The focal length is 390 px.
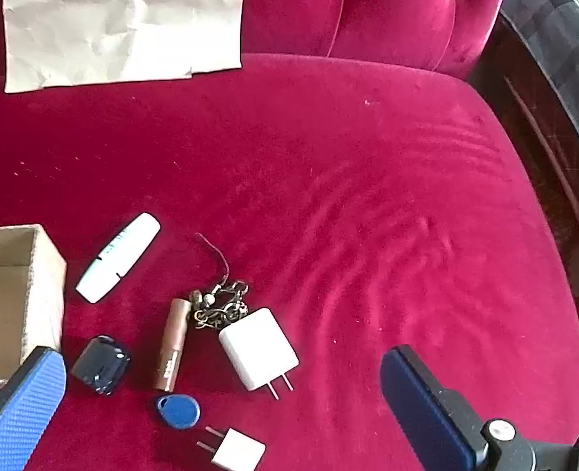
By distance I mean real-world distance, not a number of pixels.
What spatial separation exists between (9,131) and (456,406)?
0.475m

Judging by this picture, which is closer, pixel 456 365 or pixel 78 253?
pixel 78 253

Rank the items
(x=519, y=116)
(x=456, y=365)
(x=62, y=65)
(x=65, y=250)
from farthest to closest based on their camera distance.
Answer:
(x=519, y=116) → (x=62, y=65) → (x=456, y=365) → (x=65, y=250)

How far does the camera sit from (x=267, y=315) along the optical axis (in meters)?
0.289

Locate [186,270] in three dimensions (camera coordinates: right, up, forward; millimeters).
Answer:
(-88, -30, 319)

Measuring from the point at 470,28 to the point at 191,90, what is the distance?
0.452 meters

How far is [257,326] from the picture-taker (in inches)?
11.21

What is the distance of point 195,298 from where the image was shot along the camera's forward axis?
0.993 feet

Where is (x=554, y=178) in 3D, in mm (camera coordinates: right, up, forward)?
(521, 106, 609)

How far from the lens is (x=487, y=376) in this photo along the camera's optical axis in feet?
1.092

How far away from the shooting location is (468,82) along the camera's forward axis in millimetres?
611

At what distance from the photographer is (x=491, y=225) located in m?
0.417

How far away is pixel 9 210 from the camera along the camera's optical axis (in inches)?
11.98

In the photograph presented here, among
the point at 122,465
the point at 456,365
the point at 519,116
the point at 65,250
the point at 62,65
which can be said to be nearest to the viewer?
the point at 122,465

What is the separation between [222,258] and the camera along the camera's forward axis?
0.331 m

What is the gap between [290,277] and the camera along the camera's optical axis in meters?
0.336

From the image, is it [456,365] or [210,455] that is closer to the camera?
[210,455]

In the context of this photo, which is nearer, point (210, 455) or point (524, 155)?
point (210, 455)

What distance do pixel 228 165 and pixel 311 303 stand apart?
0.157 metres

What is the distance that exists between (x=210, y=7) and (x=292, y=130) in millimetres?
197

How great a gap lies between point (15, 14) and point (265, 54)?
0.340 metres

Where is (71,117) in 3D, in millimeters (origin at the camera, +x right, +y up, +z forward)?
(-241, 135, 368)

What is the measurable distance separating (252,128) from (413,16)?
314 millimetres
